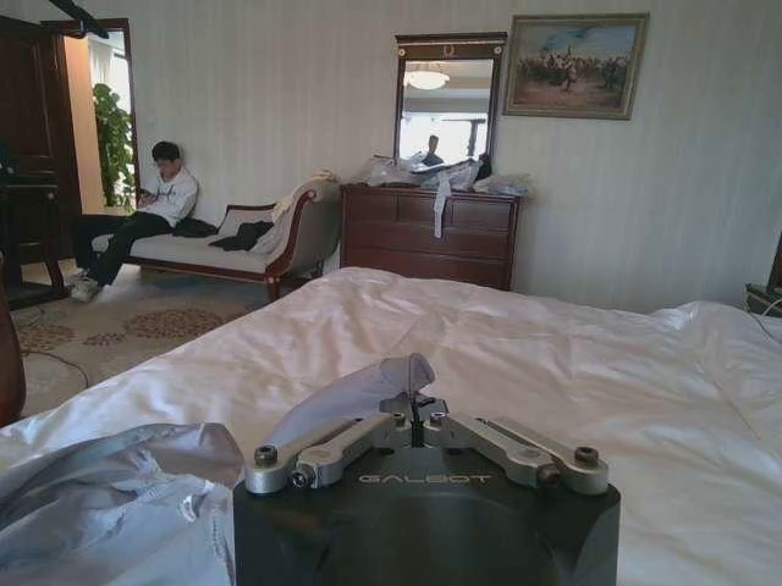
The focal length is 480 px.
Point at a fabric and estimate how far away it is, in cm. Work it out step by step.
Position in the image: (177, 194)
Opposite edges: (158, 215), (184, 168)
Apparent span = √((184 − 158)² + (215 − 168)²) = 54 px
Actual span ≈ 47.3 cm
Distance from the camera = focal length × actual span ÷ apparent span = 480 × 47.3 ÷ 54 = 420.4 cm
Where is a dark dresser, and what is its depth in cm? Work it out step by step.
Position in the image: (386, 220)
Opposite edges: (342, 228), (513, 243)
Apparent span = √((513 − 342)² + (243 − 228)²) = 172 px
Actual span ≈ 113.7 cm
Distance from the camera = focal length × actual span ÷ apparent span = 480 × 113.7 ÷ 172 = 317.3 cm
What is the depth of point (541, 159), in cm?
327.5
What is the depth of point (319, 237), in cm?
342.5
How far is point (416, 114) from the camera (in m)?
3.409
